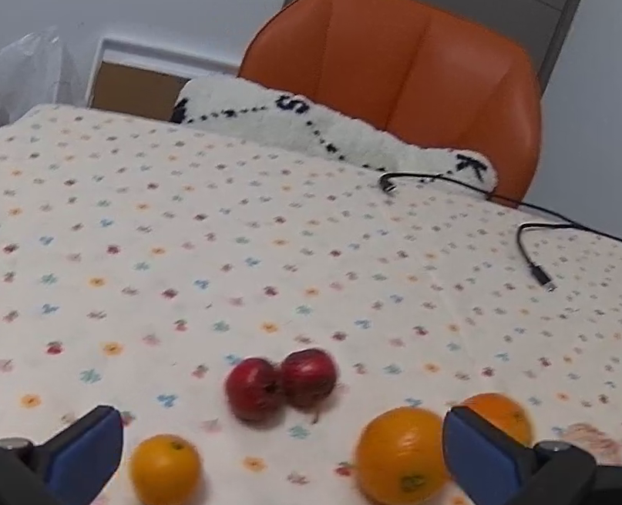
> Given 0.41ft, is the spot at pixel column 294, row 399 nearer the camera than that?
No.
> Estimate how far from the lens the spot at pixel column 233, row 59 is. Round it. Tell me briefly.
Roughly 5ft.
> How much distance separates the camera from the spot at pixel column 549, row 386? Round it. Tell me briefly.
I'd estimate 1ft.
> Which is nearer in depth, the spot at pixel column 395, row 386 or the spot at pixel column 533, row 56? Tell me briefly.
I'd say the spot at pixel column 395, row 386.
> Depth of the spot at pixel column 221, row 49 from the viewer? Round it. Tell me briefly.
5ft or so.
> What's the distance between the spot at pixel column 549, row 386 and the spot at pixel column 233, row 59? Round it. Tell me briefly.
About 5ft apart.
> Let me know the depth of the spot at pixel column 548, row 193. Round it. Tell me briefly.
That's 5ft.
